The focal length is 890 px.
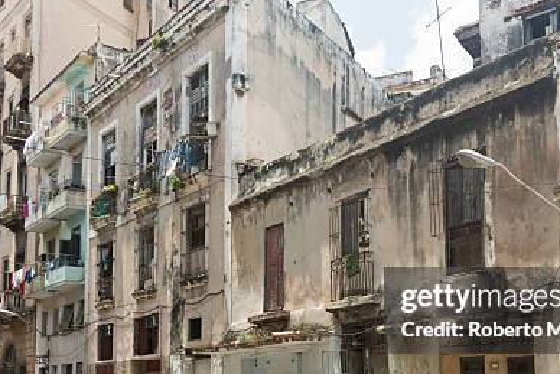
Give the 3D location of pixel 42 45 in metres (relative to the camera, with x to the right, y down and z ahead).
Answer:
(-11.03, -6.57, 41.87)

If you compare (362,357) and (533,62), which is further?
(362,357)

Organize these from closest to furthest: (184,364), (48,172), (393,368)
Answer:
(393,368) < (184,364) < (48,172)

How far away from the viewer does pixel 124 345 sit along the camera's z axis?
3208 centimetres

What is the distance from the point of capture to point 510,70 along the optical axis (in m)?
18.4

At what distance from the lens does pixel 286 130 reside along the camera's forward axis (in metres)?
29.1

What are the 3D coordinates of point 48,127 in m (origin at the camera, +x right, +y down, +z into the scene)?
(-10.02, -2.55, 38.85)

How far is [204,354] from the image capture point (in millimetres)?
27408

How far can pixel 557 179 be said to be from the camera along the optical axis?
56.0 ft

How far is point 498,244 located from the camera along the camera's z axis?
18.1 meters

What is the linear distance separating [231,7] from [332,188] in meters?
7.87

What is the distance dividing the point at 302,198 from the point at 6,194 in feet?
80.5

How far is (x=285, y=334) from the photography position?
23.3 meters

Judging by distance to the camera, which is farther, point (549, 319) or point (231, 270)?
point (231, 270)

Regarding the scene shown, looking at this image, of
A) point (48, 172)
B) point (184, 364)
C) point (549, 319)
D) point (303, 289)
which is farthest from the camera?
point (48, 172)

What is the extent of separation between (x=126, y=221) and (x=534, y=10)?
55.3ft

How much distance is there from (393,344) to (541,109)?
6.23m

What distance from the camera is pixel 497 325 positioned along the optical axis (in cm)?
1784

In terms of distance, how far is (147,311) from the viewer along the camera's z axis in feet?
101

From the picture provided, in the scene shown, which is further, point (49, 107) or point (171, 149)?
point (49, 107)

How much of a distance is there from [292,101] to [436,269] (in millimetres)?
11368

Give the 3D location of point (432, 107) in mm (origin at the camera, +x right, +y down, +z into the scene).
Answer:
(3511, -1829, 20471)

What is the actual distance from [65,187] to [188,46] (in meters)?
9.50
